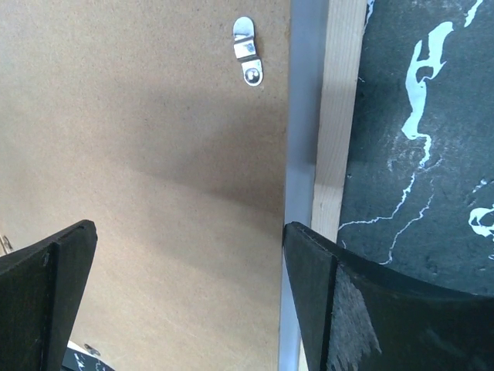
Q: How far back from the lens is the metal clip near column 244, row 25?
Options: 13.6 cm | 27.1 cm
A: 13.6 cm
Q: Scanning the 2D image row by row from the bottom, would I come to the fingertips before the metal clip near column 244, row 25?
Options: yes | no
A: yes
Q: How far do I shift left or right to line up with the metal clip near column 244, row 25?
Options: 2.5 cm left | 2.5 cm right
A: 2.5 cm right
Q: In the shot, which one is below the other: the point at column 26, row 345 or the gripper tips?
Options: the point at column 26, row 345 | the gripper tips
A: the point at column 26, row 345
